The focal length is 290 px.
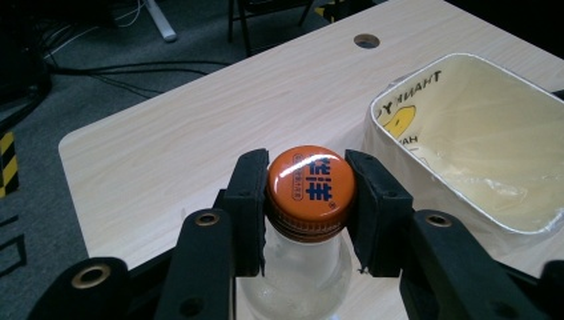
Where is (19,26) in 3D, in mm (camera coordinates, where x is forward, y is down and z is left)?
(1415, -659, 1293)

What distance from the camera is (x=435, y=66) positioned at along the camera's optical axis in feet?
0.974

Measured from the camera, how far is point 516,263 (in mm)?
321

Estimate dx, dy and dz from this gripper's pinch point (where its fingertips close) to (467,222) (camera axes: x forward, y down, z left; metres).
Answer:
(0.100, 0.038, -0.128)

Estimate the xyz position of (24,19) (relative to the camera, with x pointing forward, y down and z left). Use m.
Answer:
(1.445, -0.707, 1.295)

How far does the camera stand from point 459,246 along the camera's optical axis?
0.061m

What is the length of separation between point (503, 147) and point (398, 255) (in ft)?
1.052

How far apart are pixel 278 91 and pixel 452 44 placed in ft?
1.164

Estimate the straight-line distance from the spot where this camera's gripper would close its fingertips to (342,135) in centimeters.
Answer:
32.6

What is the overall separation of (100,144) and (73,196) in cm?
8.5

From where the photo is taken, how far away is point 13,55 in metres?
1.366

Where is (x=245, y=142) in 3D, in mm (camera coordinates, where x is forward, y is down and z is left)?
(421, -26, 53)

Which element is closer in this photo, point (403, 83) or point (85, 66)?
point (403, 83)

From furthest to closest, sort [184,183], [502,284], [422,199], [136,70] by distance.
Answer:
1. [136,70]
2. [184,183]
3. [422,199]
4. [502,284]

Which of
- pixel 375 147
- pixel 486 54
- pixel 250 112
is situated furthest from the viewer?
pixel 486 54

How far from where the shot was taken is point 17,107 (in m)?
1.356

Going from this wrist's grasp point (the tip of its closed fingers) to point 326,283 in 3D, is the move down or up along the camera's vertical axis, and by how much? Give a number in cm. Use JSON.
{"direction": "down", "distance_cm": 4.3}

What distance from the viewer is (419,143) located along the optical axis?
1.314ft

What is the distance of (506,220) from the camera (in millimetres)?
248

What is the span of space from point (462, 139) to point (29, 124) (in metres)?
1.677

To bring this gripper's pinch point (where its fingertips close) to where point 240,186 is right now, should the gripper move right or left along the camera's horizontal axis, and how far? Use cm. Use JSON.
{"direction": "left", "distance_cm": 2.1}

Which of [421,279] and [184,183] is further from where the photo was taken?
[184,183]

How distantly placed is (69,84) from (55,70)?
0.477 ft

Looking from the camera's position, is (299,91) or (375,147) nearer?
(375,147)

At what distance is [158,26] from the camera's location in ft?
5.462

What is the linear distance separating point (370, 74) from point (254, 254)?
48.7 centimetres

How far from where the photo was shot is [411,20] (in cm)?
59.5
